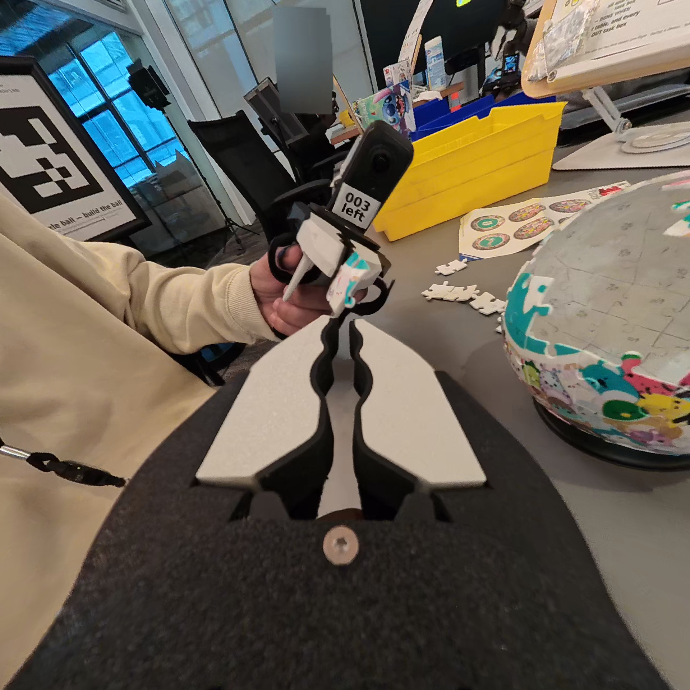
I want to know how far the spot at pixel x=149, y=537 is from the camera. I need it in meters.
0.053 m
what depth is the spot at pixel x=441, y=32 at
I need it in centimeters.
274.4 cm
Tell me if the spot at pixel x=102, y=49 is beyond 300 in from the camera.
nope
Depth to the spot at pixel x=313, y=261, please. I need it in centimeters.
16.7 cm
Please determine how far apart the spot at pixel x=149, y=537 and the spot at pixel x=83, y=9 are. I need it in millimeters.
4875 mm
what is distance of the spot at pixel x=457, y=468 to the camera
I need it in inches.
2.6 in
